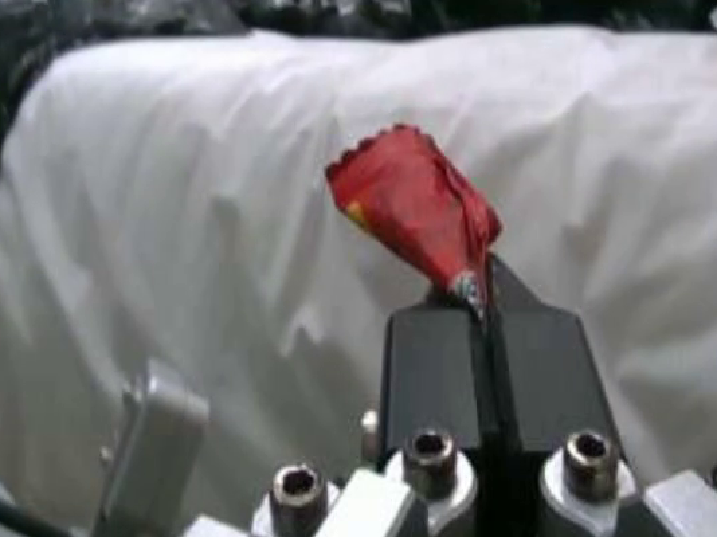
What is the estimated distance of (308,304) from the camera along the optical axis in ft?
1.204

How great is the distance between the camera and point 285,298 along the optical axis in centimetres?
37.1

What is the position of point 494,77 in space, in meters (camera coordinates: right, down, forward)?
(0.077, -0.081, 0.364)

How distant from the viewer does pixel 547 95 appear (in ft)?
1.130

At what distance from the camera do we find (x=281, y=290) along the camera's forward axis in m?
0.372

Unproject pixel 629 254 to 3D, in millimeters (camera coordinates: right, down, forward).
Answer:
(132, -5, 309)

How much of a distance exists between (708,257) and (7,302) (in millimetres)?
396

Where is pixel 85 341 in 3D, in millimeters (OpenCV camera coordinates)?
(-158, 32, 393)

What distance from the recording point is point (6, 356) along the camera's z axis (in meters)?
0.404

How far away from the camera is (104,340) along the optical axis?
39.4cm

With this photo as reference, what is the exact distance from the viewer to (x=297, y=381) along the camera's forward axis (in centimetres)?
36.0

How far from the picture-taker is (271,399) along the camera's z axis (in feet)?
1.184

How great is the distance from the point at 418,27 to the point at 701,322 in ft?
1.476

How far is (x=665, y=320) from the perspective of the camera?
0.980 ft

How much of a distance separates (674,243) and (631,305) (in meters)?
0.030
